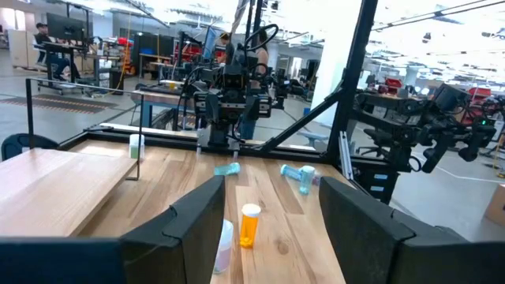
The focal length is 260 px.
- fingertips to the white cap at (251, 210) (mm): 268
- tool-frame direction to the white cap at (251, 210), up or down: down
